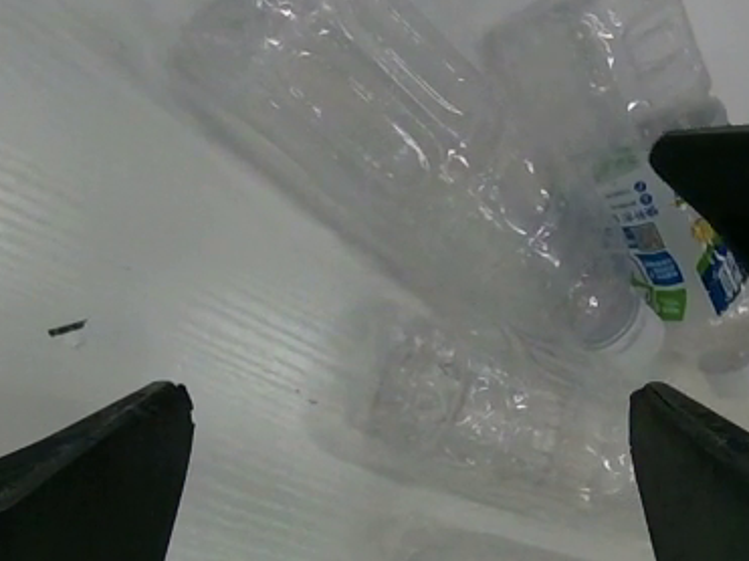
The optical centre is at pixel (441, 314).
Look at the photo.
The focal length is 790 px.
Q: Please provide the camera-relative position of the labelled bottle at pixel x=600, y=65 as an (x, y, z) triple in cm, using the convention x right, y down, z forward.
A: (5.8, -9.1, 28.8)
